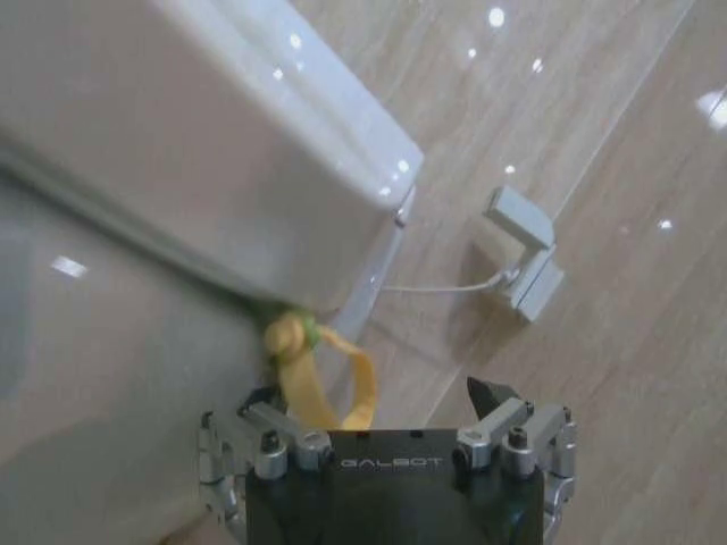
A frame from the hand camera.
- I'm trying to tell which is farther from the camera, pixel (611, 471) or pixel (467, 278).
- pixel (467, 278)
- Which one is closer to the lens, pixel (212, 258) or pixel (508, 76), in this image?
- pixel (212, 258)
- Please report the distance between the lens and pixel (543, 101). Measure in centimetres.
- 78.5 cm
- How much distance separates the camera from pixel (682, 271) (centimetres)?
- 44.4 cm
